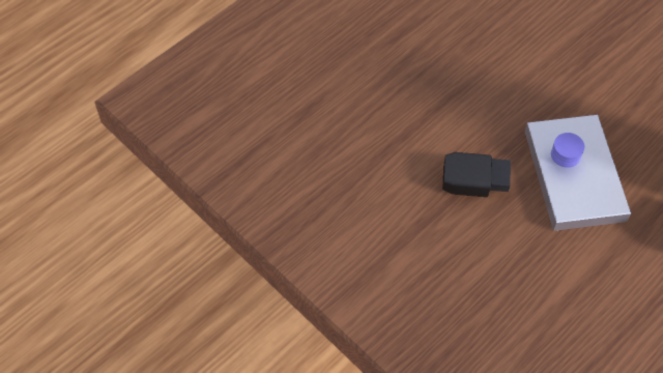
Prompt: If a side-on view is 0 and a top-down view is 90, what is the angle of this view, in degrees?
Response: 59 deg.

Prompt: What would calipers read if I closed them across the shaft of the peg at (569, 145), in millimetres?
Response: 20 mm.

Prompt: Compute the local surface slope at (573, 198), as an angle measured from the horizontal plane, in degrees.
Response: 0 deg.

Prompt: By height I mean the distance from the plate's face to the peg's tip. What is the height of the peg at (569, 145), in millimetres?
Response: 12 mm.

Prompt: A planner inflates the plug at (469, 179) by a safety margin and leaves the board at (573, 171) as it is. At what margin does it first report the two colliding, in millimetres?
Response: 19 mm.

